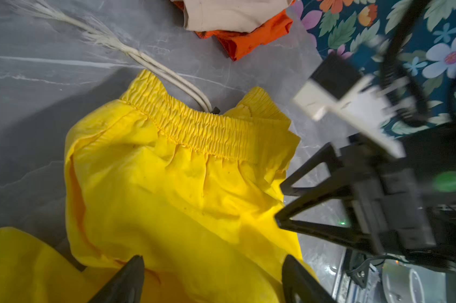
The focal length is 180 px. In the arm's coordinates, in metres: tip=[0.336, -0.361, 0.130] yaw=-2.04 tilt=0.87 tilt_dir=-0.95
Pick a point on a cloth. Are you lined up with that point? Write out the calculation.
Cloth: at (175, 175)
Spot straight below the gripper: (159, 242)
Gap right in the image ≈ 0.002 m
Gap up in the image ≈ 0.062 m
Image right, in the arm's axes = (cos(yaw), sin(yaw)) = (cos(-2.04), sin(-2.04)) = (-0.452, -0.892)
Image up, in the arm's axes = (-sin(yaw), cos(yaw)) = (0.892, -0.452)
Move = gap right · image right + gap up · image up = 0.002 · (-0.452, -0.892) + 0.062 · (0.892, -0.452) = (0.054, -0.030) m
Target = tip + move = (0.336, -0.361) + (0.054, -0.030) = (0.390, -0.391) m
Length of the move = √(0.054² + (-0.030)²) = 0.062 m
Lined up (within 0.02 m)? 0.062 ≥ 0.02, so no
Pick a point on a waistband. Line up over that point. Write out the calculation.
Waistband: at (254, 138)
Spot straight below the gripper: (159, 242)
Gap right in the image ≈ 0.091 m
Gap up in the image ≈ 0.110 m
Image right, in the arm's axes = (cos(yaw), sin(yaw)) = (cos(-2.04), sin(-2.04)) = (-0.452, -0.892)
Image up, in the arm's axes = (-sin(yaw), cos(yaw)) = (0.892, -0.452)
Move = gap right · image right + gap up · image up = 0.091 · (-0.452, -0.892) + 0.110 · (0.892, -0.452) = (0.057, -0.131) m
Target = tip + move = (0.336, -0.361) + (0.057, -0.131) = (0.393, -0.492) m
Length of the move = √(0.057² + (-0.131)²) = 0.143 m
Lined up to begin with (within 0.02 m)? 0.143 ≥ 0.02, so no
